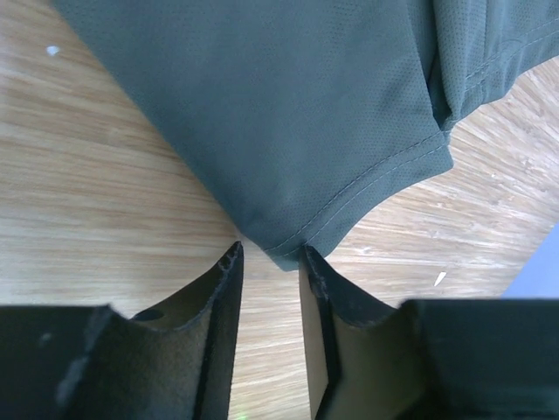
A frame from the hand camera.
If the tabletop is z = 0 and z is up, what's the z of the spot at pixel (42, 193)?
0 in.
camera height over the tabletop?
4 in.
